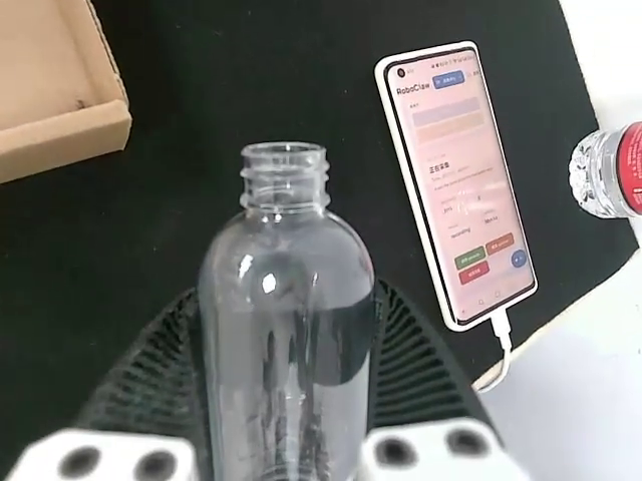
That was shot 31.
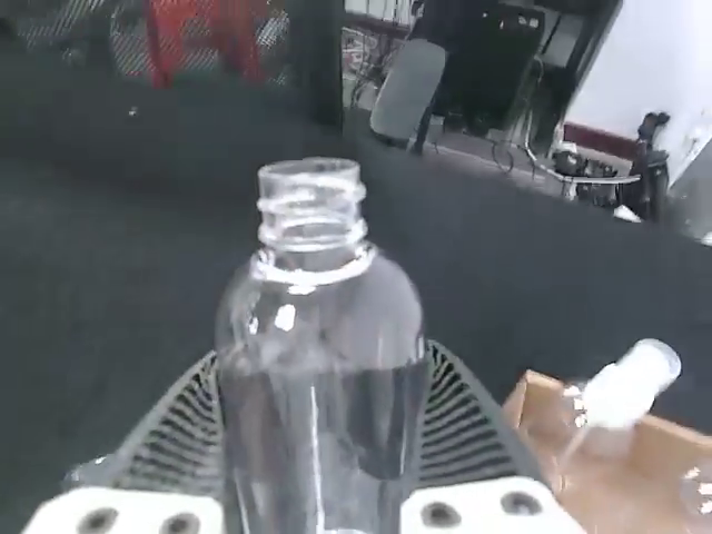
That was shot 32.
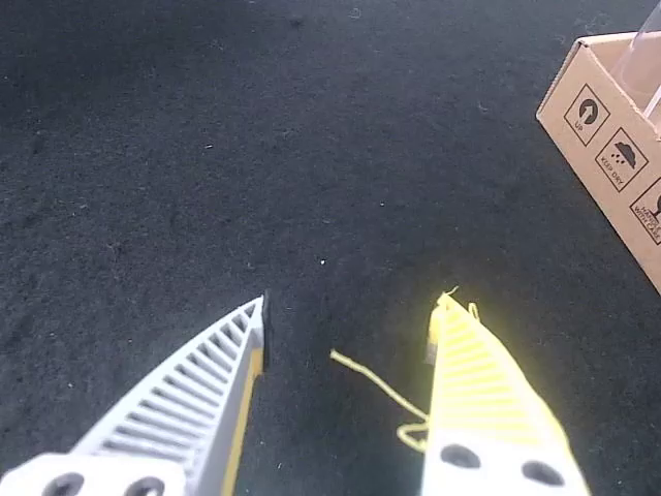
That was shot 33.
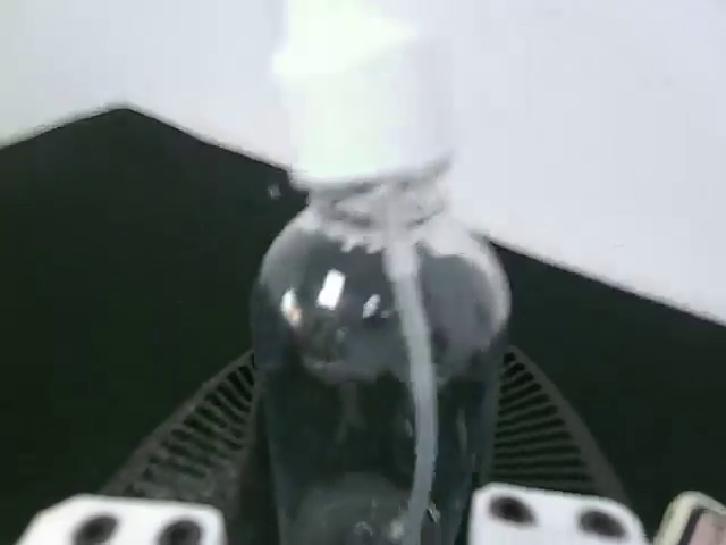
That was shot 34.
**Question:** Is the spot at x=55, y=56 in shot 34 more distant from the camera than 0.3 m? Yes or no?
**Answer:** yes

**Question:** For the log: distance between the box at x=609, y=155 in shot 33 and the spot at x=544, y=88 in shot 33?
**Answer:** approximately 0.096 m

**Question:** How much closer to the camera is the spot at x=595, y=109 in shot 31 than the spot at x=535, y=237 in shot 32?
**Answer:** 0.086 m

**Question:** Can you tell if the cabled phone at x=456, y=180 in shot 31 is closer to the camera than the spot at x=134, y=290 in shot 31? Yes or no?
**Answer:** no

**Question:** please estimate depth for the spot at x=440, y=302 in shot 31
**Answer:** approximately 0.263 m

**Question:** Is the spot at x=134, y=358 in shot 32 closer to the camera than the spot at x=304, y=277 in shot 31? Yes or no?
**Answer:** no

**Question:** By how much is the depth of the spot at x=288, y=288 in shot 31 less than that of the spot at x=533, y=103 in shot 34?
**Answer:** 0.131 m

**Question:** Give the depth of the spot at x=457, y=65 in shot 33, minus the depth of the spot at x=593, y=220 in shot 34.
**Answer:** 0.090 m

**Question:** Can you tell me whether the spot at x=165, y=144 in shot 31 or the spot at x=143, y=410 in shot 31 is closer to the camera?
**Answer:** the spot at x=143, y=410 in shot 31

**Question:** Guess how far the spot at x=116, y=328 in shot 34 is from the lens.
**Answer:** approximately 0.200 m

